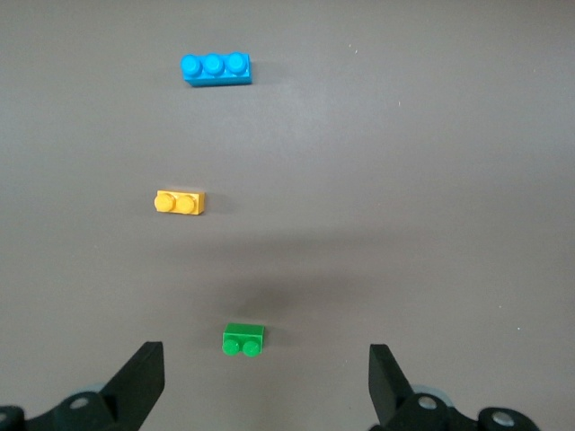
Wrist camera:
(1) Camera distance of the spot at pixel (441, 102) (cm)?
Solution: roughly 53.4 cm
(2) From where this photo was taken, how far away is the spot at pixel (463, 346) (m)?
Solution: roughly 0.595 m
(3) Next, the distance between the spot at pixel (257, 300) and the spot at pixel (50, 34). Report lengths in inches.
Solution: roughly 20.2 in
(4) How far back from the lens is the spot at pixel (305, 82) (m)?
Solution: roughly 0.528 m
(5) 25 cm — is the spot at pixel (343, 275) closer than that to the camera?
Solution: no
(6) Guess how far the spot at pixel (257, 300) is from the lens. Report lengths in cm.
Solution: roughly 57.9 cm
